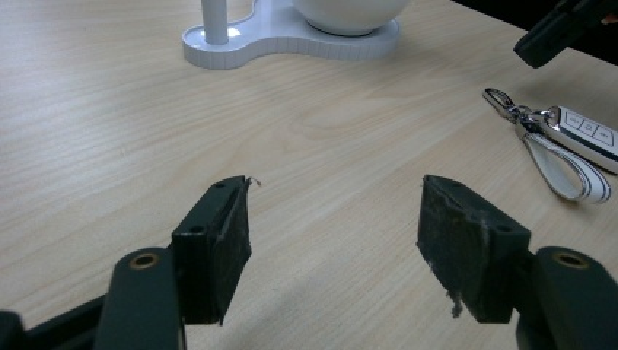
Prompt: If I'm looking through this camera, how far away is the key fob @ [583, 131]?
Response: 24.3 cm

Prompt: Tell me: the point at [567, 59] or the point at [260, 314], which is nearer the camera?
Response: The point at [260, 314]

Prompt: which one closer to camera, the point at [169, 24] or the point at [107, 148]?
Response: The point at [107, 148]

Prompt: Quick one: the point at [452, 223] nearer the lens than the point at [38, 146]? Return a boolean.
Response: True

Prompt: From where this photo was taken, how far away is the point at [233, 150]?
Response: 19.9 cm

